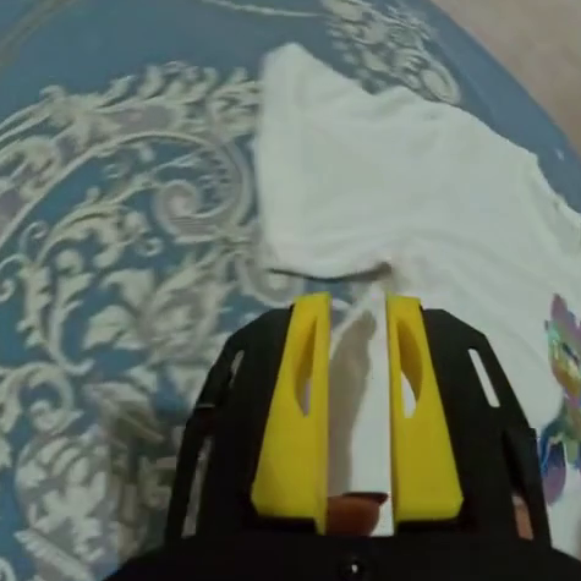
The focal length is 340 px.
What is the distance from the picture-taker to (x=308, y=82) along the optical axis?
37.0 centimetres

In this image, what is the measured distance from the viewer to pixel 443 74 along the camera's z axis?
53.5 centimetres

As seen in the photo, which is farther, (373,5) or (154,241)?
(373,5)

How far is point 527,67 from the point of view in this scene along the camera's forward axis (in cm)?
165.1

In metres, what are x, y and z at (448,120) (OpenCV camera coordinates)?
(0.232, -0.268, 0.455)

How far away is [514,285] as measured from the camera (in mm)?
400

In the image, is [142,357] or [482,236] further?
[482,236]

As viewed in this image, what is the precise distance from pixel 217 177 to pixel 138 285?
11.5cm

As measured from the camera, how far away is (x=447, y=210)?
38.7cm

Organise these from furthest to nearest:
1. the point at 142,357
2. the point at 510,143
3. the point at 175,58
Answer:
the point at 510,143
the point at 175,58
the point at 142,357

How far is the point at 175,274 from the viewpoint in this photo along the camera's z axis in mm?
252

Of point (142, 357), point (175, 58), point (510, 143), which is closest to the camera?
point (142, 357)

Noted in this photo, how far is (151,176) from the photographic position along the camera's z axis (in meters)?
0.27

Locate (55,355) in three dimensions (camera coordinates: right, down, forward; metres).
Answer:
(-0.159, 0.040, 0.202)

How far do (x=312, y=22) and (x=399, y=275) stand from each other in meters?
0.42

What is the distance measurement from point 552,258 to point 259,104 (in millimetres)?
513

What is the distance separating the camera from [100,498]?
0.597 feet

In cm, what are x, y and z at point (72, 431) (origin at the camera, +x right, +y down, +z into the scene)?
(-14.5, 8.6, 19.1)

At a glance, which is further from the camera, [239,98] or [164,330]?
[239,98]

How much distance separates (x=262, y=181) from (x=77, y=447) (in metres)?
0.26

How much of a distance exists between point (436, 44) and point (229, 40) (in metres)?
0.48

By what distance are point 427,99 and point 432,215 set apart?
25.1cm

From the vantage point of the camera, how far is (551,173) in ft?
1.92
